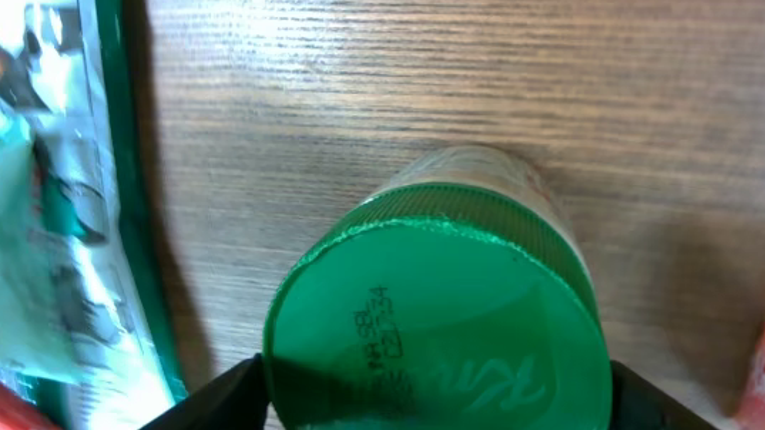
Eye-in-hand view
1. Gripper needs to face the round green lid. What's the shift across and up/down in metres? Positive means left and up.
(-0.001, 0.014)
